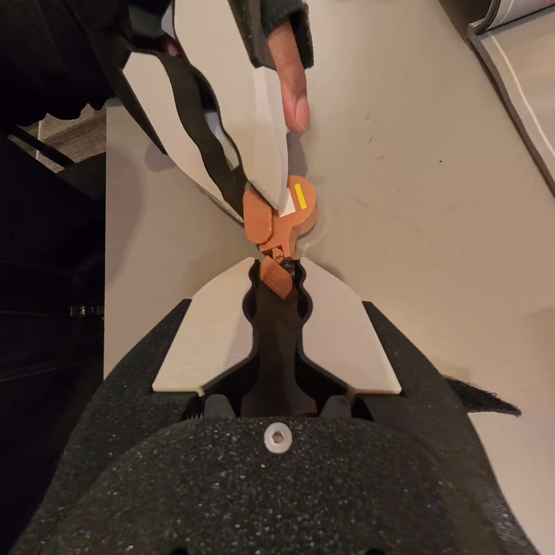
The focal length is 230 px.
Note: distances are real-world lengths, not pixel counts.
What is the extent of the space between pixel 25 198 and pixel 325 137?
0.229m

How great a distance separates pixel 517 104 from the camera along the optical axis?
0.449 feet

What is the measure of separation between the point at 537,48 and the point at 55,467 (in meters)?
0.396

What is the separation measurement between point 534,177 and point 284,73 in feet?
0.485

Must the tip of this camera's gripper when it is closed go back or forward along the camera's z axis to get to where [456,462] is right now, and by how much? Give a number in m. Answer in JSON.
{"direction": "back", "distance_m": 0.094}

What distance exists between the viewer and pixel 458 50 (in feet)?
0.520

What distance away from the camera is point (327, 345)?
76 mm

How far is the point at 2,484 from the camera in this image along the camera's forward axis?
12.6 centimetres

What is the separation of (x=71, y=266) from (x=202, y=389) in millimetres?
192

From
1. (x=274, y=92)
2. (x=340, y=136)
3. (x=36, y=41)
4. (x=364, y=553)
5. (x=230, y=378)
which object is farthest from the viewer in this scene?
(x=36, y=41)

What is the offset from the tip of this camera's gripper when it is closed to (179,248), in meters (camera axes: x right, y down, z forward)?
(-0.076, -0.013, 0.035)

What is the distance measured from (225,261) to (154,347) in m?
0.100

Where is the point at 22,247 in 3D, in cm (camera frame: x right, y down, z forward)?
(-17.7, -2.1, 16.2)

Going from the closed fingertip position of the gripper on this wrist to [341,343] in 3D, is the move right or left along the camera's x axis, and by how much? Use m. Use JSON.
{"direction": "right", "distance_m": 0.021}

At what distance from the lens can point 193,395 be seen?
0.062 meters

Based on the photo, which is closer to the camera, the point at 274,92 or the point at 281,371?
the point at 274,92

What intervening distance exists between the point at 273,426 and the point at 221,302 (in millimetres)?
51

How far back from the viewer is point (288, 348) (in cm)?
14.3

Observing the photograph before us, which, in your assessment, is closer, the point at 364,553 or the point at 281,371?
the point at 364,553

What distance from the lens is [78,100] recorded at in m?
0.241

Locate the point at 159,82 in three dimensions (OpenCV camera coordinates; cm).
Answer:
(-5.5, -9.1, 10.8)

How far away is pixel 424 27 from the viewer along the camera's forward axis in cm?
16.9

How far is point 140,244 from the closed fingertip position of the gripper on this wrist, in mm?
122

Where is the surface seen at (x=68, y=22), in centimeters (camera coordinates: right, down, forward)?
(-15.4, -18.8, 17.2)

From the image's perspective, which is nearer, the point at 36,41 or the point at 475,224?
the point at 475,224

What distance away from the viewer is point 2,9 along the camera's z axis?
0.575ft

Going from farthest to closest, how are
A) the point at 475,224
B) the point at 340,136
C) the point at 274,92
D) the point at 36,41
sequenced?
the point at 36,41 > the point at 340,136 > the point at 475,224 > the point at 274,92
